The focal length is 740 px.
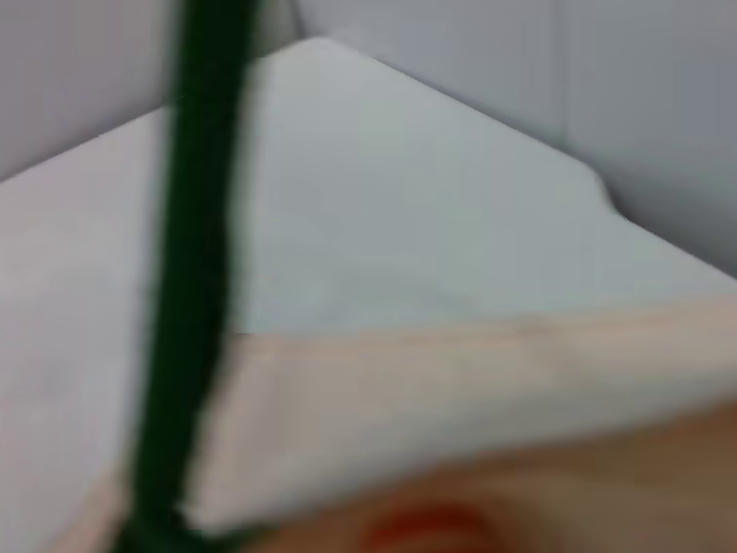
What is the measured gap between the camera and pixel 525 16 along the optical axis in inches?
18.78

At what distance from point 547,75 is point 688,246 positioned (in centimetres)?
14.0

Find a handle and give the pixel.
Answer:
(192, 288)

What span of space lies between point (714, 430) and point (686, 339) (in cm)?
5.3

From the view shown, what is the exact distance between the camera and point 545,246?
1.410 ft

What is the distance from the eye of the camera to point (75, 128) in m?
0.704

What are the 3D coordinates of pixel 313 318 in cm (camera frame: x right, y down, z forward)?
(-3.2, 2.5, 42.9)

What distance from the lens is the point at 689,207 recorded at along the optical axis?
43.1 centimetres

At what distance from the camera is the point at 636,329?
14.28 inches

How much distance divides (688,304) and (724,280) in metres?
0.026

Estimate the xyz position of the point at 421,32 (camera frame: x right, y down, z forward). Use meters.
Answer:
(0.043, -0.196, 0.600)

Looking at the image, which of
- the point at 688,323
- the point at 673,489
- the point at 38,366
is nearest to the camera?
the point at 673,489

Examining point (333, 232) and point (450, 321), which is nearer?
point (450, 321)

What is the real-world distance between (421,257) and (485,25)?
0.601 feet

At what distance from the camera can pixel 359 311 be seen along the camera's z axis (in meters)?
0.424

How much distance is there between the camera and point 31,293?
0.526 meters

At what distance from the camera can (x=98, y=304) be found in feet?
1.628

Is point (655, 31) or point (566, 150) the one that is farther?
point (566, 150)
